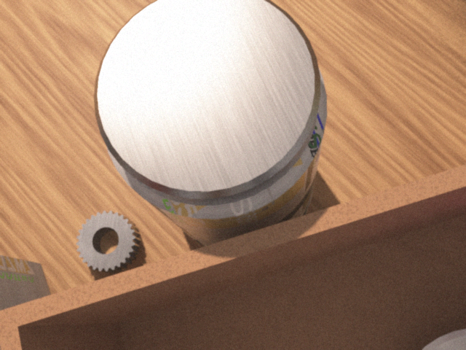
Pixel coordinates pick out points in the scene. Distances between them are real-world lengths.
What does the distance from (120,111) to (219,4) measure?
0.05 m

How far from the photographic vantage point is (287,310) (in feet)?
0.97

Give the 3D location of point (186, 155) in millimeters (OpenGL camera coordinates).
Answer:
(-15, 6, -175)

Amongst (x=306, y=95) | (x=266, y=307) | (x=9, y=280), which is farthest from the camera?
(x=266, y=307)

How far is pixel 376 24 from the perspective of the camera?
0.33m

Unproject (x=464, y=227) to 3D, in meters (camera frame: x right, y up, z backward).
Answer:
(0.125, -0.028, -0.296)

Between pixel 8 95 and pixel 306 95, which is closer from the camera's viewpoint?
pixel 306 95

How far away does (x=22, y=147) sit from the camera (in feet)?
1.10

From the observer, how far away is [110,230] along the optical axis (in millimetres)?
318

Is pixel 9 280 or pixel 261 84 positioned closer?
pixel 261 84

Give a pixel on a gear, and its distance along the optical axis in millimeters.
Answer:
(95, 237), 308 millimeters

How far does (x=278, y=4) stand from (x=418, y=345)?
215 millimetres

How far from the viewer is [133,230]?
0.30m

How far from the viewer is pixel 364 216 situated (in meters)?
0.19

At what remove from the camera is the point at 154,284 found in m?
0.19

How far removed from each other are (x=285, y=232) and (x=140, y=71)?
73mm

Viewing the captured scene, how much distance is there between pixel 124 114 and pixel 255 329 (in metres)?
0.16

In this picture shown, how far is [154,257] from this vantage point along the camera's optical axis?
312 mm
